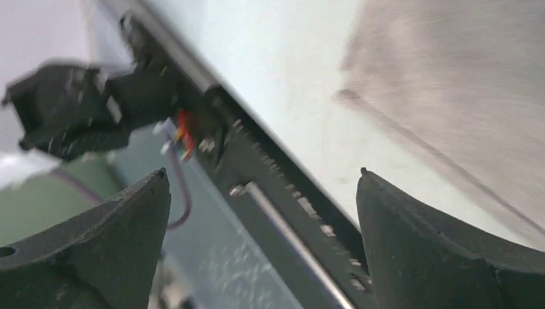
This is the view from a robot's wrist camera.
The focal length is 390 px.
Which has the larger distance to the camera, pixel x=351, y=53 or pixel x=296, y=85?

pixel x=296, y=85

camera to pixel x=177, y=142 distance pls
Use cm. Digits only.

45.6

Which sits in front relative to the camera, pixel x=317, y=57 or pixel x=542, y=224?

pixel x=542, y=224

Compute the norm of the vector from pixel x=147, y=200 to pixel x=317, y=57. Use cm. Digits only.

15.6

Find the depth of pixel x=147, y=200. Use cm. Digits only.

11.8

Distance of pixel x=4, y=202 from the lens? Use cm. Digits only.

84.3

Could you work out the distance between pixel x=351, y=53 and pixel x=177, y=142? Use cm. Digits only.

29.1

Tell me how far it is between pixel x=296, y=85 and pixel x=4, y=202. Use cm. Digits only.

85.4

